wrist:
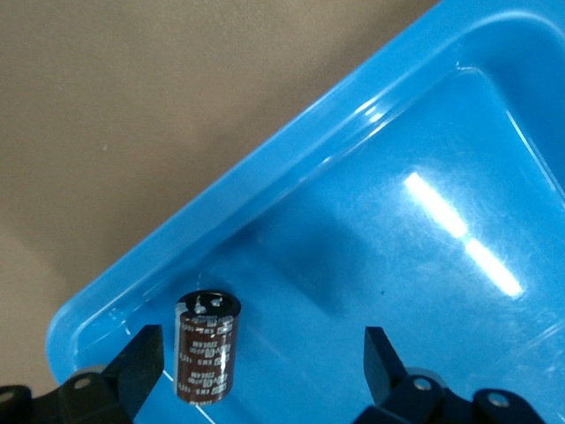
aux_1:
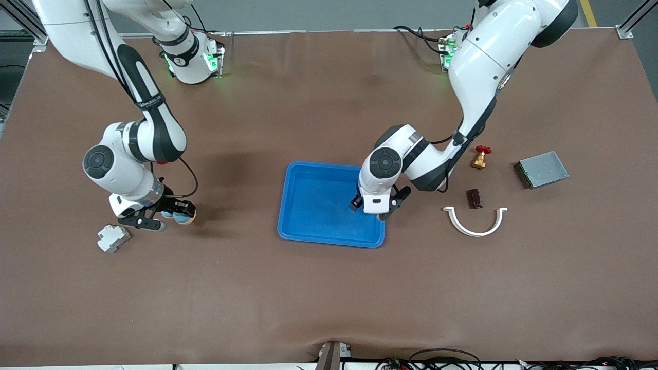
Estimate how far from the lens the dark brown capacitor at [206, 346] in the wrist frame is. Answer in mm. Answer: About 151 mm.
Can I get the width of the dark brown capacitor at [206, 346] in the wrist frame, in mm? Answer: 28 mm
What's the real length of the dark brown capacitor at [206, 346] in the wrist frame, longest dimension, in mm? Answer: It's 53 mm long.
